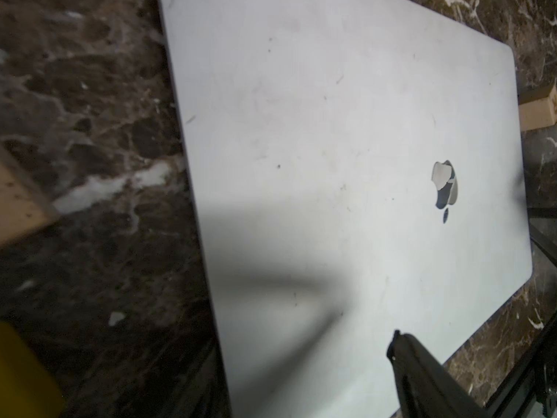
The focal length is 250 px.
Question: Tell me the up/down offset of the dark apple logo relative to the end effector's line of sight in the wrist image. Give it in m. Roughly is fine.
Answer: 0.03 m up

Question: need to line the fingers up with the yellow block at (19, 409), which way, left or right?
Answer: left

Question: lateral delta fingertips to the dark apple logo
Give it in m. Roughly is fine.
Answer: 0.09 m to the right

Question: how far ahead along the gripper direction is the dark apple logo
Give it in m. Roughly is fine.
Answer: 0.09 m

Question: Distance of the yellow block at (19, 409) from the lens? Give it in m. Roughly is fine.
Answer: 0.06 m

